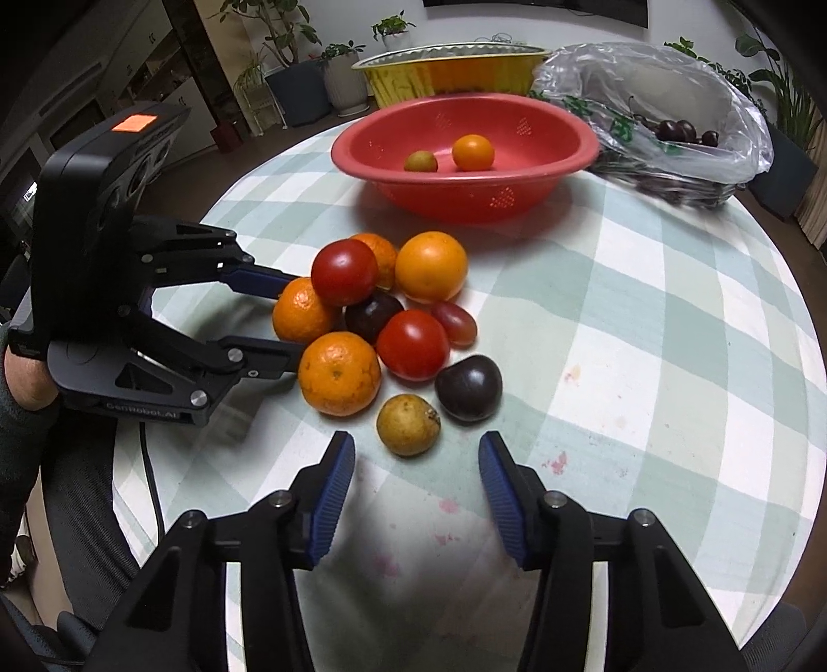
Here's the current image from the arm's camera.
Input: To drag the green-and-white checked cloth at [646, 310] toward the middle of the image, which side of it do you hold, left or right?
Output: Left.
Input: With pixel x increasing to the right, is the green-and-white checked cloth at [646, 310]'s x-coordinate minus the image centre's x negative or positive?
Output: Positive.
